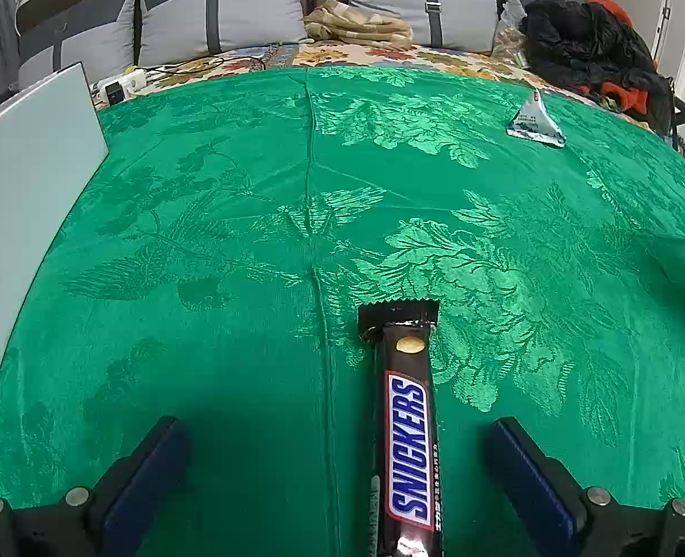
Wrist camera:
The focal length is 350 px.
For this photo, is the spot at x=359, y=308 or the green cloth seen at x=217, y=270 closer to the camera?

Going with the spot at x=359, y=308.

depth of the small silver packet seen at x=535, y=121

Depth: 0.276 meters.

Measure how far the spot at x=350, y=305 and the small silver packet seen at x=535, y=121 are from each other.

Around 0.277 meters.

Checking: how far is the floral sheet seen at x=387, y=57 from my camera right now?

Maybe 0.789 meters.

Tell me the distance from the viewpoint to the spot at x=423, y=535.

That's 0.070 meters.

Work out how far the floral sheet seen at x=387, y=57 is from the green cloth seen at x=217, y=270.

About 0.877 meters, straight-line.

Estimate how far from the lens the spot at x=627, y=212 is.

Depth: 0.217 meters.

